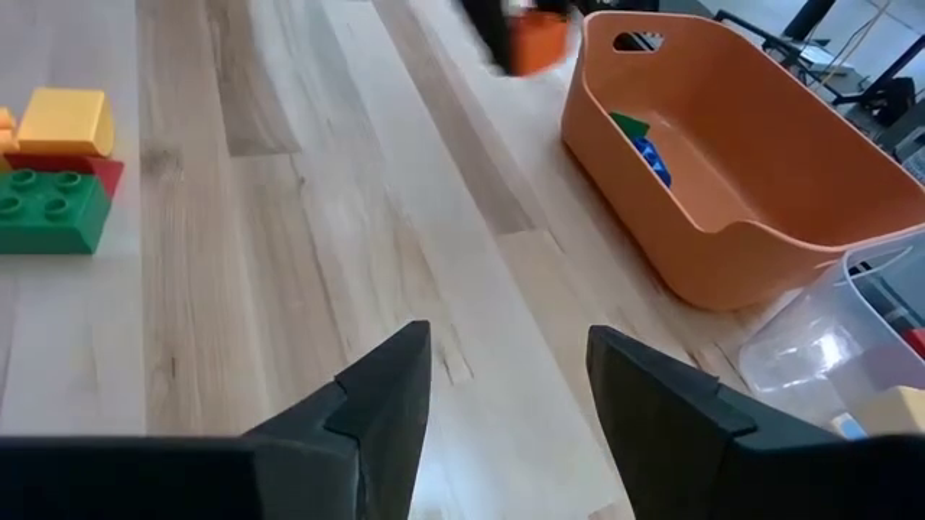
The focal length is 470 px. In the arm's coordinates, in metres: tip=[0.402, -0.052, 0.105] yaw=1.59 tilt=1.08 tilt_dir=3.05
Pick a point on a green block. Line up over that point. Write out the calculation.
Green block: pixel (52, 202)
Spot straight below the gripper: (437, 477)
Error right in the image ≈ -0.176 m
Error up in the image ≈ 0.092 m
Image right, in the arm's axes = (cos(yaw), sin(yaw)) = (cos(1.59), sin(1.59)) = (-0.019, 1.000)
Image up, in the arm's axes = (-sin(yaw), cos(yaw)) = (-1.000, -0.019)
Move = error right · image right + error up · image up = -0.176 · (-0.019, 1.000) + 0.092 · (-1.000, -0.019) = (-0.089, -0.178) m
Goal = tip + move = (0.402, -0.052) + (-0.089, -0.178) = (0.313, -0.230) m
Distance to move = √((-0.089)² + (-0.178)²) = 0.199 m
Already lined up (within 0.02 m)? 0.199 ≥ 0.02, so no
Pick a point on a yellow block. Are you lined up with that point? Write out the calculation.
Yellow block: pixel (65, 124)
Spot straight below the gripper: (437, 477)
Error right in the image ≈ -0.193 m
Error up in the image ≈ 0.140 m
Image right, in the arm's axes = (cos(yaw), sin(yaw)) = (cos(1.59), sin(1.59)) = (-0.019, 1.000)
Image up, in the arm's axes = (-sin(yaw), cos(yaw)) = (-1.000, -0.019)
Move = error right · image right + error up · image up = -0.193 · (-0.019, 1.000) + 0.140 · (-1.000, -0.019) = (-0.136, -0.196) m
Goal = tip + move = (0.402, -0.052) + (-0.136, -0.196) = (0.266, -0.248) m
Distance to move = √((-0.136)² + (-0.196)²) = 0.239 m
Lined up (within 0.02 m)? 0.239 ≥ 0.02, so no
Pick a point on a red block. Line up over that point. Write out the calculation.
Red block: pixel (97, 166)
Spot straight below the gripper: (437, 477)
Error right in the image ≈ -0.176 m
Error up in the image ≈ 0.124 m
Image right, in the arm's axes = (cos(yaw), sin(yaw)) = (cos(1.59), sin(1.59)) = (-0.019, 1.000)
Image up, in the arm's axes = (-sin(yaw), cos(yaw)) = (-1.000, -0.019)
Move = error right · image right + error up · image up = -0.176 · (-0.019, 1.000) + 0.124 · (-1.000, -0.019) = (-0.121, -0.178) m
Goal = tip + move = (0.402, -0.052) + (-0.121, -0.178) = (0.281, -0.230) m
Distance to move = √((-0.121)² + (-0.178)²) = 0.215 m
Already lined up (within 0.02 m)? 0.215 ≥ 0.02, so no
